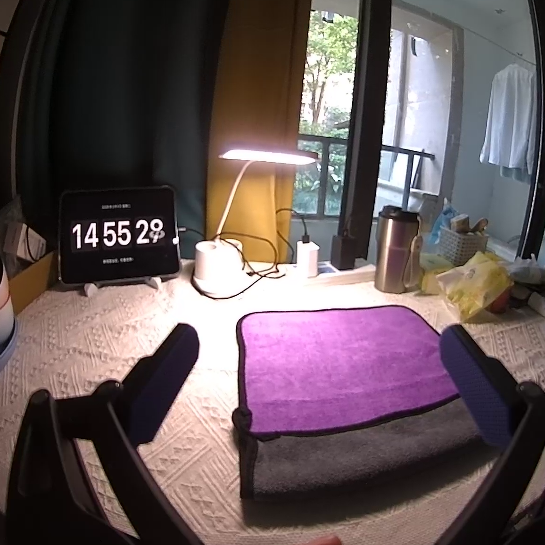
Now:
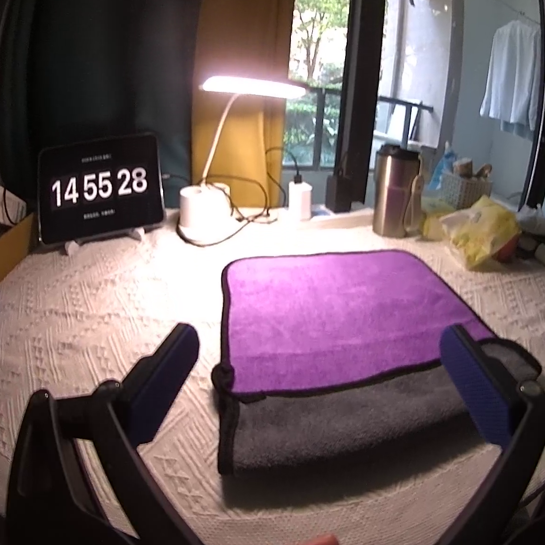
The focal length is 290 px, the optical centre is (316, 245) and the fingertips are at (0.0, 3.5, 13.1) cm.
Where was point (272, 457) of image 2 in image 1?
[287, 484]
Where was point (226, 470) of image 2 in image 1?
[247, 495]
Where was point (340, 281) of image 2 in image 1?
[344, 336]
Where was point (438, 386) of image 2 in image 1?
[429, 428]
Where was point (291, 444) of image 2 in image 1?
[302, 475]
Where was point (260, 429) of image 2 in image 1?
[276, 462]
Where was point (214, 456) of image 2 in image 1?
[235, 484]
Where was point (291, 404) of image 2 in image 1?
[302, 442]
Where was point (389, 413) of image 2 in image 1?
[385, 450]
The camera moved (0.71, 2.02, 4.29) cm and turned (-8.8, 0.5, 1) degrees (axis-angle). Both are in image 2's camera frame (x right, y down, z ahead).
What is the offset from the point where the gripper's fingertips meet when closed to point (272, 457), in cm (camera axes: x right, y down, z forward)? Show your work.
Match in image 1: (287, 484)
Lens distortion: too large to triangulate
Estimated depth: about 14.7 cm
Right of the camera: about -2.8 cm
Down from the camera: about 13.5 cm
Offset = (right, down, depth) - fingertips = (-2.8, 13.5, 14.7) - (0.0, 3.5, 13.1) = (-2.8, 10.0, 1.6) cm
Between the fingers? no
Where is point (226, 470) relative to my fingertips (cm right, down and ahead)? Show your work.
Match in image 1: (247, 495)
Lens distortion: too large to triangulate
Estimated depth: about 13.6 cm
Right of the camera: about -5.7 cm
Down from the camera: about 14.3 cm
Offset = (right, down, depth) - fingertips = (-5.7, 14.3, 13.6) - (0.0, 3.5, 13.1) = (-5.7, 10.8, 0.5) cm
Between the fingers? no
